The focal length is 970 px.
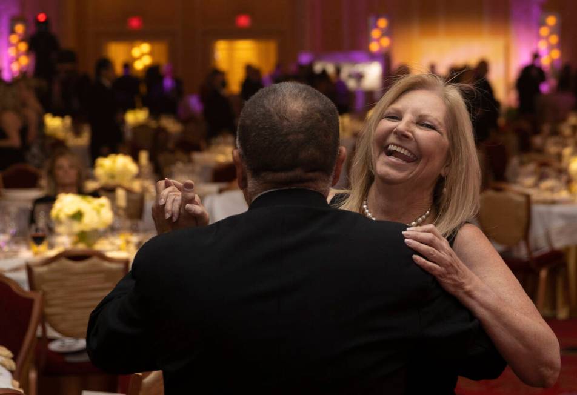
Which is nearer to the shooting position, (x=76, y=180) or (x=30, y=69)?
(x=76, y=180)

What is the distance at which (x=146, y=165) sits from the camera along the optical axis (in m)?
9.07

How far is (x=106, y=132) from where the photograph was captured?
37.8 feet

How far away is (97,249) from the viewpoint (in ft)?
17.4

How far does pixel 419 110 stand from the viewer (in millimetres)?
2182

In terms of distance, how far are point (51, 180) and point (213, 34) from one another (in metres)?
15.7

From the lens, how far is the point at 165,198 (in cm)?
184

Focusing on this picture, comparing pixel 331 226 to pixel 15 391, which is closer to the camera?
pixel 331 226

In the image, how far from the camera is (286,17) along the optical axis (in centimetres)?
2144

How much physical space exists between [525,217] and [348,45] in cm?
1475

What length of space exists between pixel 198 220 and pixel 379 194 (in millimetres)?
641

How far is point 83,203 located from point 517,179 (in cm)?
485

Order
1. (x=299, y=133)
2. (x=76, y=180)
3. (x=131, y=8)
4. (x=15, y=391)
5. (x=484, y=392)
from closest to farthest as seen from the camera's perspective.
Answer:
(x=299, y=133)
(x=15, y=391)
(x=484, y=392)
(x=76, y=180)
(x=131, y=8)

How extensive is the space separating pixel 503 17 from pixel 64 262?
17912 millimetres

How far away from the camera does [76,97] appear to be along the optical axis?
578 inches

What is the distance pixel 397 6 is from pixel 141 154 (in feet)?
39.2

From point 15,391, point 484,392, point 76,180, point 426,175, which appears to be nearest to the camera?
point 426,175

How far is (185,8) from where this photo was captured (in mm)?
21484

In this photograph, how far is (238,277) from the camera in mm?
1554

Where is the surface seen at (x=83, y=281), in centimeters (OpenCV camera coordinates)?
(-90, 37, 429)

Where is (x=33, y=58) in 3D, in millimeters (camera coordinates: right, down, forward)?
(-5334, -2911, 20359)

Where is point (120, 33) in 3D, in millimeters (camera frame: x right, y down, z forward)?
(-3728, -3647, 21641)
